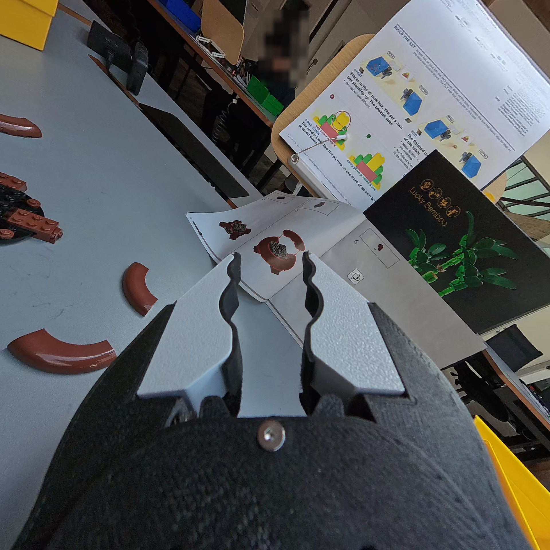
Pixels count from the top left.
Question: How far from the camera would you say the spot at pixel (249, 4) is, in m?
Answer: approximately 3.734 m

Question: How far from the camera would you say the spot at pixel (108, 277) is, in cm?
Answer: approximately 20.2 cm

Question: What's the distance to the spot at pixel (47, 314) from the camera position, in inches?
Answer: approximately 6.2 in

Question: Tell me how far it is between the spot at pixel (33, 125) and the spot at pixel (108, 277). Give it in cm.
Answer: approximately 18.8 cm

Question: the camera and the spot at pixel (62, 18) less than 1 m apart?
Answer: yes

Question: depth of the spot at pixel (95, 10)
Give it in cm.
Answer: approximately 251.9 cm

